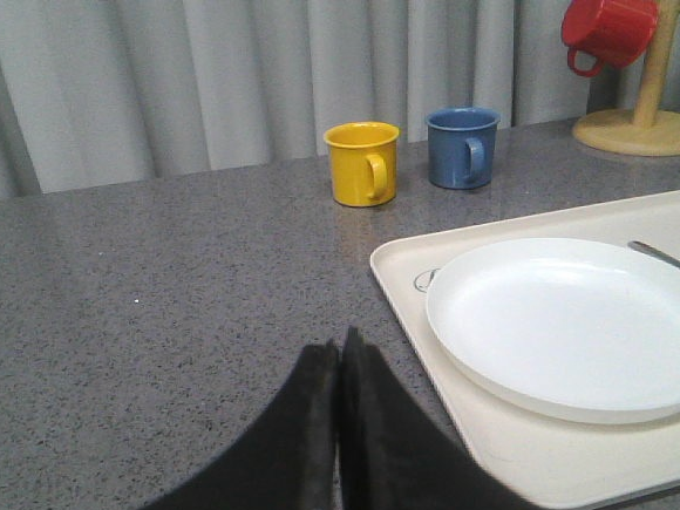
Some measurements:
Q1. Which way should the camera pan to bring the white plate located at (583,331) to the middle of the frame: right or left?
A1. Right

Q2. Taking x to grow rightward, would the offset dx = x_centre - x_object for the tray located at (572,468) be negative or positive?
A2. Negative

